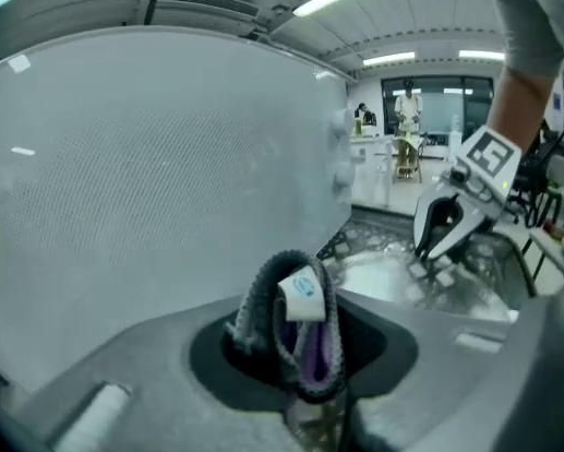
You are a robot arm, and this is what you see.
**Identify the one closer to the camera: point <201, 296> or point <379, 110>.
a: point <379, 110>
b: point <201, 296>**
b

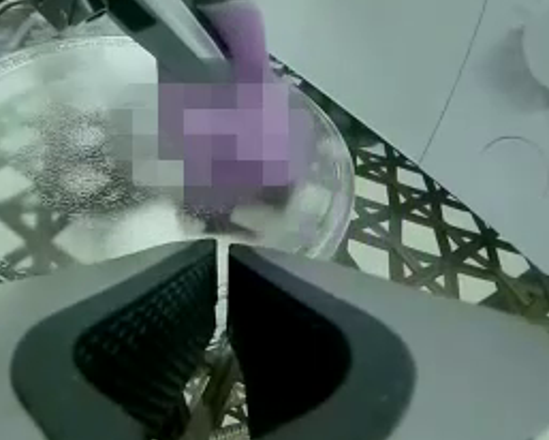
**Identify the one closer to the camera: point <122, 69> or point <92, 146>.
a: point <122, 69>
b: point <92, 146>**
b

